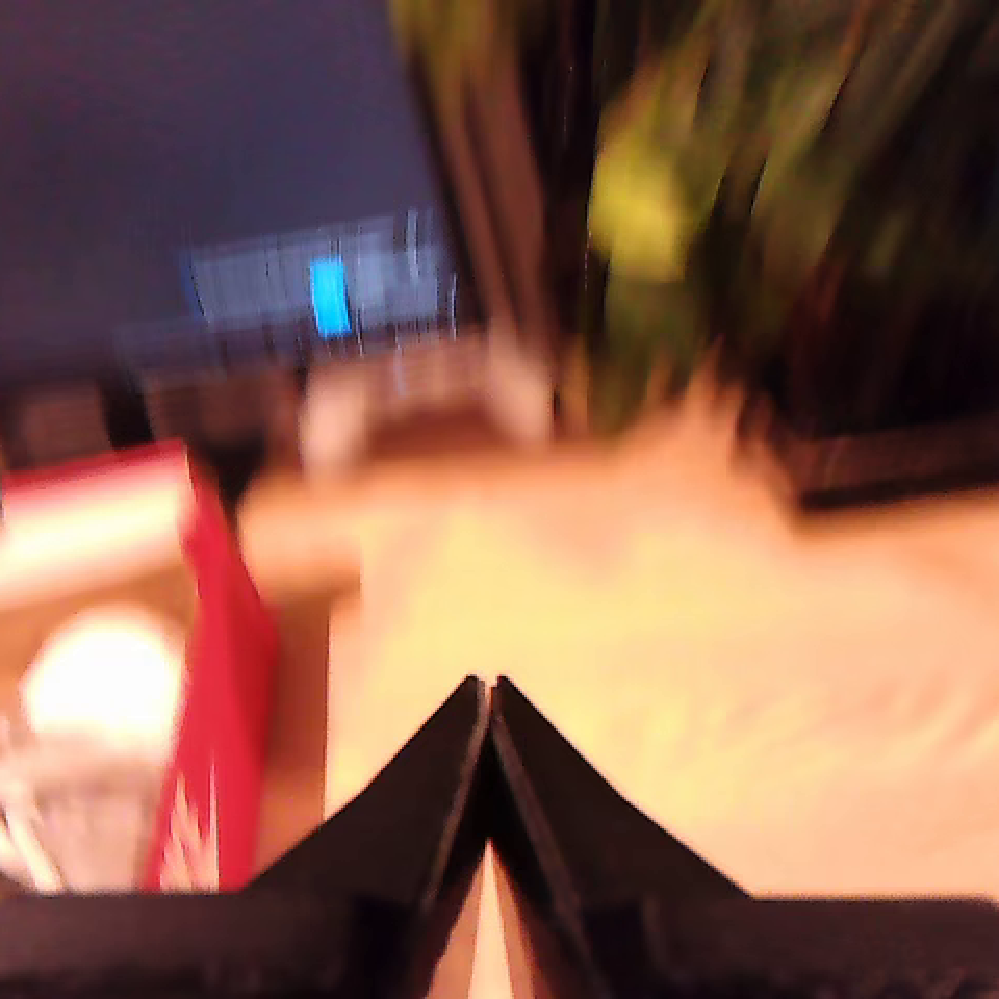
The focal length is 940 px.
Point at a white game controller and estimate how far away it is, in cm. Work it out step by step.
Position in the image: (440, 375)
Opposite edges: (301, 416), (553, 381)
Size in pixels = sqrt((553 - 301)^2 + (416 - 381)^2) = 254 px
True size ≈ 15.1 cm
Distance = focal length * true size / size in pixels = 940 * 15.1 / 254 = 55.9 cm
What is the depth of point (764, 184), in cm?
35.3
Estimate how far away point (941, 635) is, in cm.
37.0
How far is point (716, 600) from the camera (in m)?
0.410
